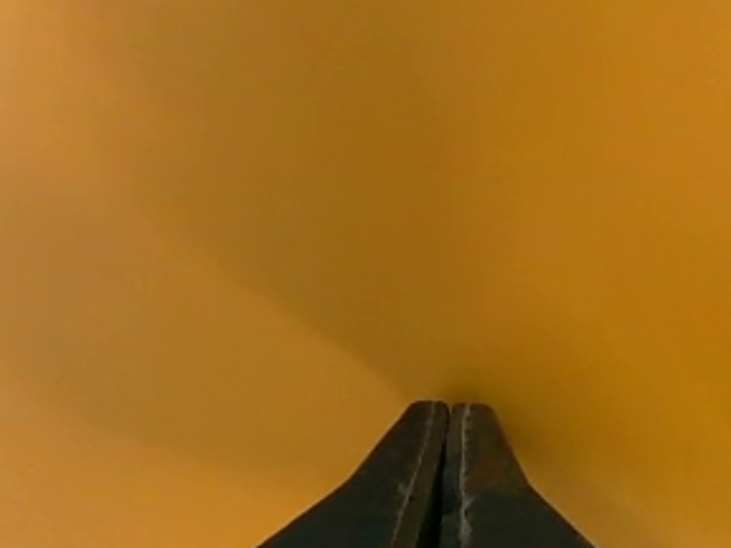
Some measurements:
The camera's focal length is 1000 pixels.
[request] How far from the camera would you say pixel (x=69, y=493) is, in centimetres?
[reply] 16.1 cm
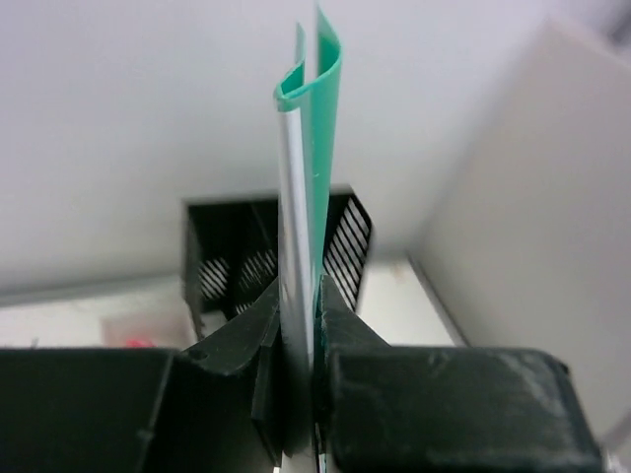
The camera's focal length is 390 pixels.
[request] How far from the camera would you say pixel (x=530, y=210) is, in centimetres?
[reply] 68.6 cm
